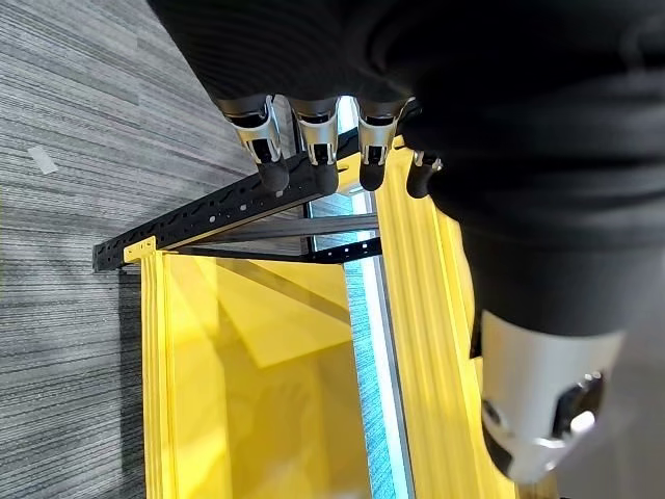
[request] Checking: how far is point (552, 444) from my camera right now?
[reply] 7.2cm
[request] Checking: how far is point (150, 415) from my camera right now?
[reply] 39.7cm
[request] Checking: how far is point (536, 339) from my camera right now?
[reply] 6.2cm
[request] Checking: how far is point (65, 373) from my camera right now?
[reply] 46.9cm
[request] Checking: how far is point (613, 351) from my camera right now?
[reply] 6.1cm
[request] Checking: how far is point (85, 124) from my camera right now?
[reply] 51.8cm
